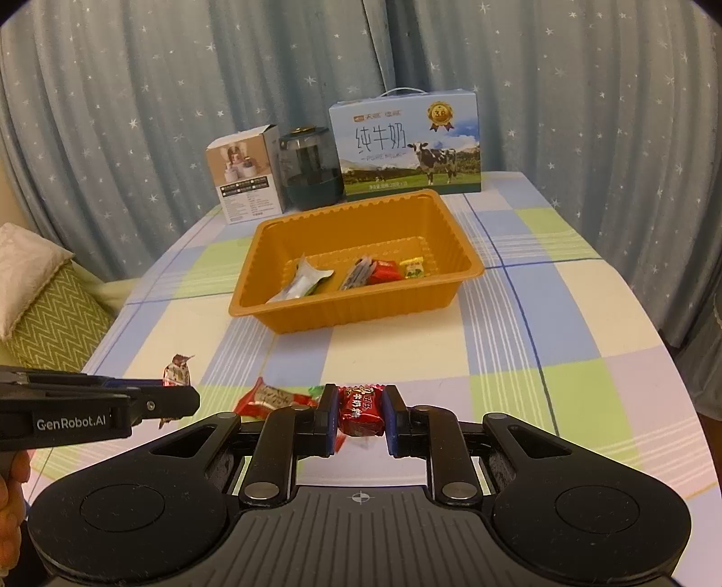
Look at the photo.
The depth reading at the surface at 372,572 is 3.8 cm.
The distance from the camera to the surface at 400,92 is 58.7 cm.
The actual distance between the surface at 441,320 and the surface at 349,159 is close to 39.3 cm.
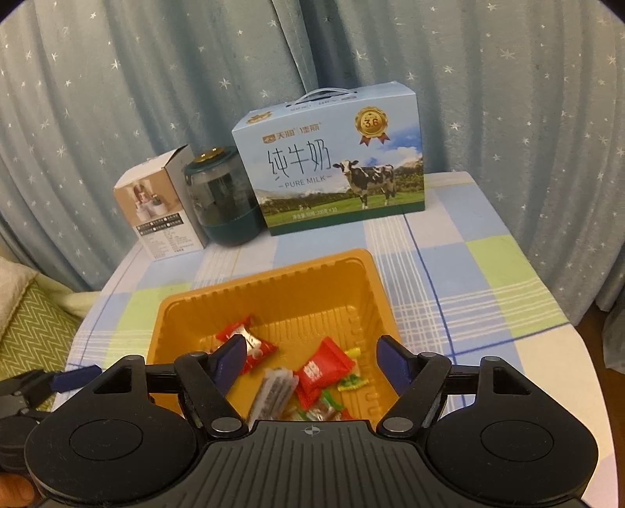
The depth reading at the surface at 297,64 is 43.2 cm.
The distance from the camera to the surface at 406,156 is 40.0 cm.
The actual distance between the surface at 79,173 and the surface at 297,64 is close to 70.6 cm.
